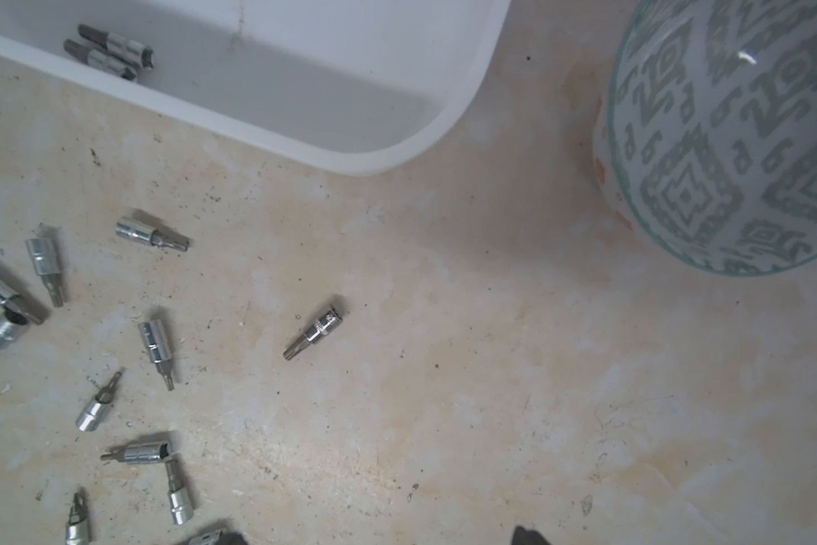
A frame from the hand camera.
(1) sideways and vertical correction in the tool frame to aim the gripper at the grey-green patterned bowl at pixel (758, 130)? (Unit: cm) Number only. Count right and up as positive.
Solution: 17.5, 8.4
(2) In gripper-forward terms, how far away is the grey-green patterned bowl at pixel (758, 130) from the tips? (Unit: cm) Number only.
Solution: 13.5
